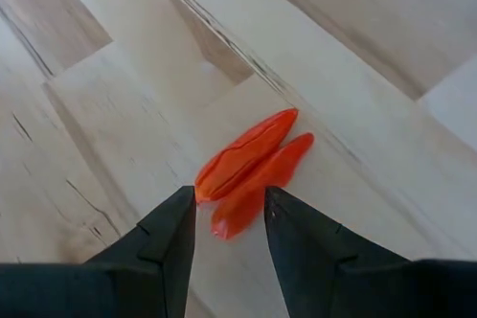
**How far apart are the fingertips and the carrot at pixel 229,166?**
About 17 mm straight-line.

